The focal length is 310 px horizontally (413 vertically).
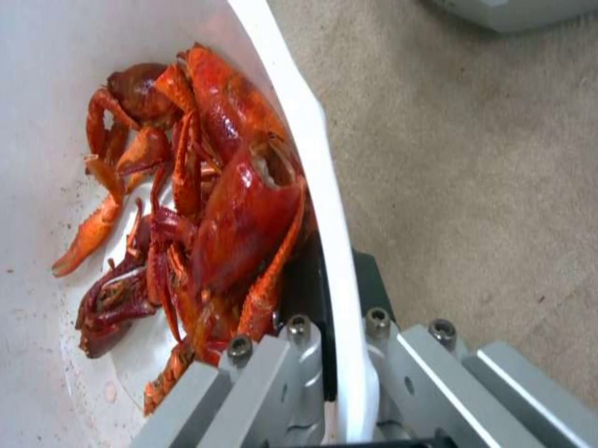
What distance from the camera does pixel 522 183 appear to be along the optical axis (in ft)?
1.868

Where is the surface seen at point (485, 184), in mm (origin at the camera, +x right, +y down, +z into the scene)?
(368, -59, 598)

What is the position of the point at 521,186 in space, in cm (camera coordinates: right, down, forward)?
(41.9, -5.3, 57.1)

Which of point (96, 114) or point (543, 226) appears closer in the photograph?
point (96, 114)

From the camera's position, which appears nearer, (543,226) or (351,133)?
(543,226)

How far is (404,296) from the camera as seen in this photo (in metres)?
0.681

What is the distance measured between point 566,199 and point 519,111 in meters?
0.145

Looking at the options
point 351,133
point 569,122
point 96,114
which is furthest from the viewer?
point 351,133

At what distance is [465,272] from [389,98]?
324 millimetres

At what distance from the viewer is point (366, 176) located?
2.342 feet

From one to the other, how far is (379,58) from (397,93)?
0.078 meters

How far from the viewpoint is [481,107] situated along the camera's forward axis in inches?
23.53

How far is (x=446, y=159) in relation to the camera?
2.068 ft

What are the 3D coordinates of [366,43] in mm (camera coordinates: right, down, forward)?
(157, -316, 707)

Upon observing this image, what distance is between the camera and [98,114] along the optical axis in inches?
7.65

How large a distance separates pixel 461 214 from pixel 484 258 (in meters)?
0.077

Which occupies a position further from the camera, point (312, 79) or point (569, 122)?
point (312, 79)

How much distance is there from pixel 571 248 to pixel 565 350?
0.472ft

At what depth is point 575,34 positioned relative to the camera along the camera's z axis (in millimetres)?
527

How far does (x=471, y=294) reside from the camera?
0.617 meters

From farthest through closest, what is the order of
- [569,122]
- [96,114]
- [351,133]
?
1. [351,133]
2. [569,122]
3. [96,114]

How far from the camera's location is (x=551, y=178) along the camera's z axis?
0.549 metres

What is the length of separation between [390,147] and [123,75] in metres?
0.593
